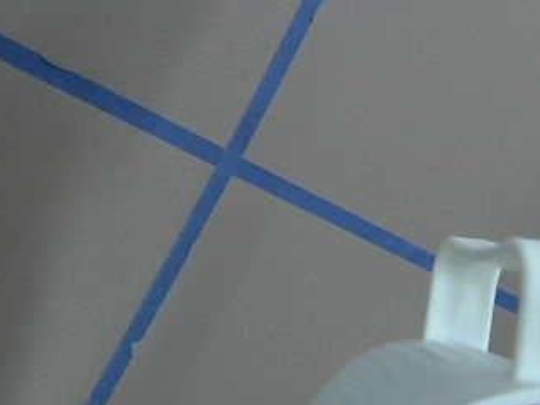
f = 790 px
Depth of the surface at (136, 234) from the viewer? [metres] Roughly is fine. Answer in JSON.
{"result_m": 0.38}

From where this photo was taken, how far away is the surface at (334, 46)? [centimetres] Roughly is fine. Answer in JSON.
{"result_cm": 39}

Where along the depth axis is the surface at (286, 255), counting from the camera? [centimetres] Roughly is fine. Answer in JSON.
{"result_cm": 41}

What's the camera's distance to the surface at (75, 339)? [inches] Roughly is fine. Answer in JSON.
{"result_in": 15}

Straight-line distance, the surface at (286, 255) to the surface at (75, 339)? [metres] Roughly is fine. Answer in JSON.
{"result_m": 0.11}

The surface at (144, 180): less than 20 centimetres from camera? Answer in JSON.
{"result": false}

